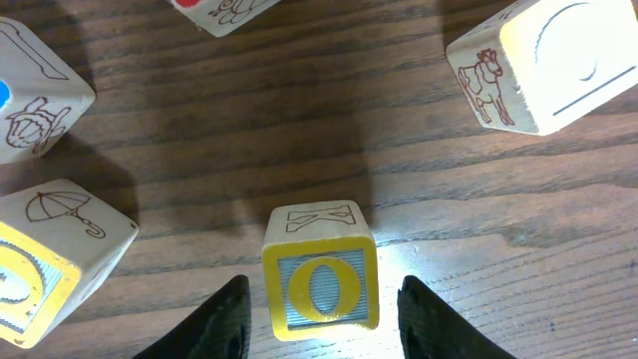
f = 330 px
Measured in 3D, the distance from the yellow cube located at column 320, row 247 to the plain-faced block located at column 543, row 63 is 0.07 m.
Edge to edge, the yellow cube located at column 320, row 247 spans 0.03 m.
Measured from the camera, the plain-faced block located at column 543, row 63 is 0.08 m away.
